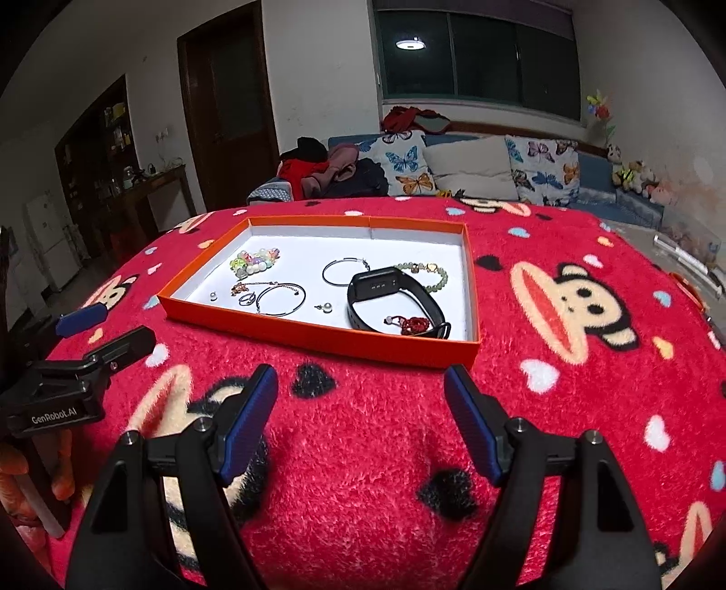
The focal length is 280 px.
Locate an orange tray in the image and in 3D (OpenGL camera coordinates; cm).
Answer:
(318, 338), at (-3.2, -3.0, -19.1)

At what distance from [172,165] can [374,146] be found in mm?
1931

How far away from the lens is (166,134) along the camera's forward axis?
1.75m

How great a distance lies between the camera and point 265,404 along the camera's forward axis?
97mm

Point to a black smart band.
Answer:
[395, 294]

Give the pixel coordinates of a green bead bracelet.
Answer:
(428, 275)

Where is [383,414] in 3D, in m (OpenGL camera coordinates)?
(0.012, -0.072, -0.160)

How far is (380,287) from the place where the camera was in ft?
0.80

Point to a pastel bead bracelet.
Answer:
(253, 261)

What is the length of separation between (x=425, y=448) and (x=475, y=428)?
7.5cm

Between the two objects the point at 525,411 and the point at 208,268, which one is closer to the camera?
the point at 525,411

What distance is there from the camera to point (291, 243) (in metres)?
0.35

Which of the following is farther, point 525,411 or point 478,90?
point 478,90

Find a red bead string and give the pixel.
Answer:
[414,324]

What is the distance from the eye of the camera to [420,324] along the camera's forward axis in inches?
8.18

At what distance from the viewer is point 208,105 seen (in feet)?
5.78

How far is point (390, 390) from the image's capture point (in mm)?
174

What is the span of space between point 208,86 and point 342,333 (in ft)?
9.09

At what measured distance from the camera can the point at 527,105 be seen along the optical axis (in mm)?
1855

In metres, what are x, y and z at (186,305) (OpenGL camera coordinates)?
(-0.161, -0.008, -0.216)

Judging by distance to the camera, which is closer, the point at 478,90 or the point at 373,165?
the point at 373,165

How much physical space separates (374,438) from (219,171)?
271.7 cm
